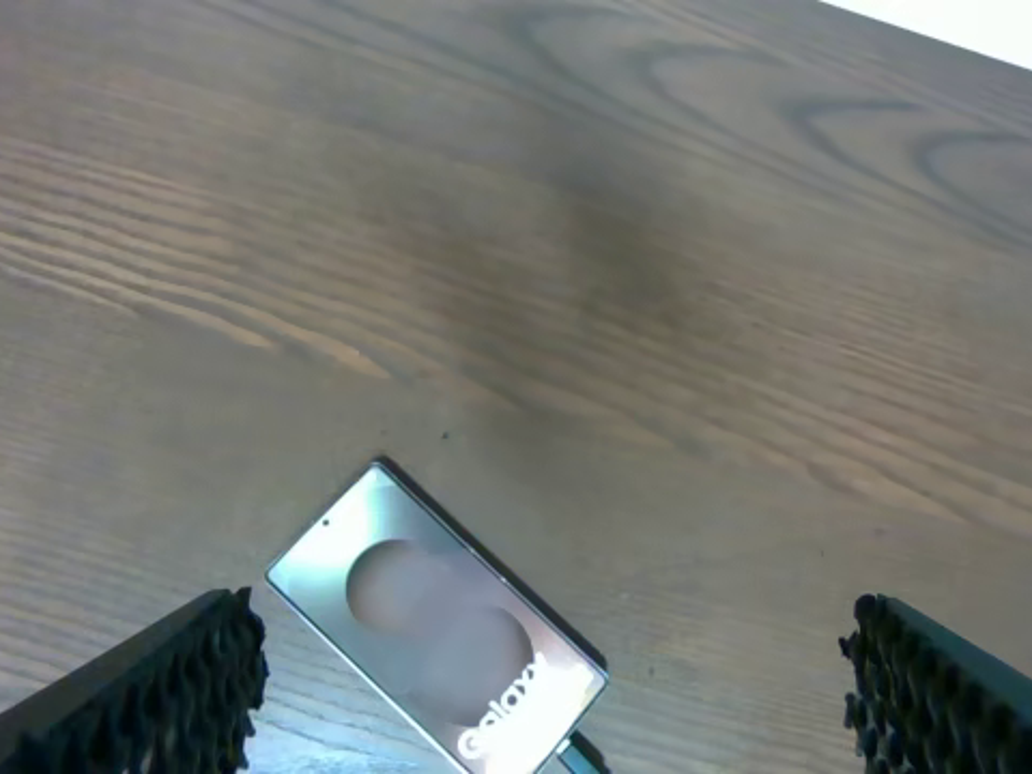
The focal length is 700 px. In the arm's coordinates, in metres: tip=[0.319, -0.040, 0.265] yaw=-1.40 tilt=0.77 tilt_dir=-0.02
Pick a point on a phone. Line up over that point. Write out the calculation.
Phone: pixel (433, 622)
Where the gripper would land: (470, 608)
Error right in the image ≈ -0.018 m
Error up in the image ≈ -0.006 m
Image right, in the arm's axes = (cos(yaw), sin(yaw)) = (cos(-1.40), sin(-1.40)) = (0.170, -0.985)
Image up, in the arm's axes = (-sin(yaw), cos(yaw)) = (0.985, 0.170)
Move = error right · image right + error up · image up = -0.018 · (0.170, -0.985) + (-0.006) · (0.985, 0.170) = (-0.009, 0.017) m
Target = tip + move = (0.319, -0.040) + (-0.009, 0.017) = (0.310, -0.023) m
Distance to move = √((-0.009)² + 0.017²) = 0.019 m
Already lined up (within 0.02 m)? 0.019 < 0.02, so yes
